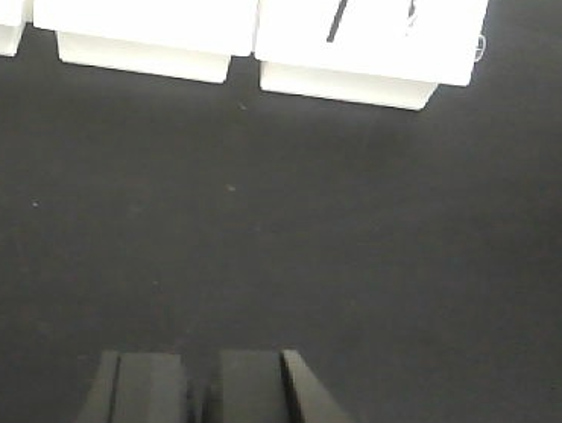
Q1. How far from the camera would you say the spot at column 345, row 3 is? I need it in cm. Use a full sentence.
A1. The spot at column 345, row 3 is at a depth of 55.7 cm.

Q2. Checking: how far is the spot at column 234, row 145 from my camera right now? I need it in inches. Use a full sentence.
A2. Measured from the camera, the spot at column 234, row 145 is 21.7 in away.

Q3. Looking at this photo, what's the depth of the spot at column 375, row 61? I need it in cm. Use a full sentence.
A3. From the viewpoint of this photo, the spot at column 375, row 61 is 54.0 cm away.

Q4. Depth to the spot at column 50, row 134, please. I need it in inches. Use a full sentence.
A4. The estimated depth of the spot at column 50, row 134 from the camera is 20.6 in.

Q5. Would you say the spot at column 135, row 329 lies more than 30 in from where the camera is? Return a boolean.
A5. false

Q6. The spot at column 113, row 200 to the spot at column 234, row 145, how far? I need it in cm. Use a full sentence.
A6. The straight-line distance between the spot at column 113, row 200 and the spot at column 234, row 145 is 10.3 cm.

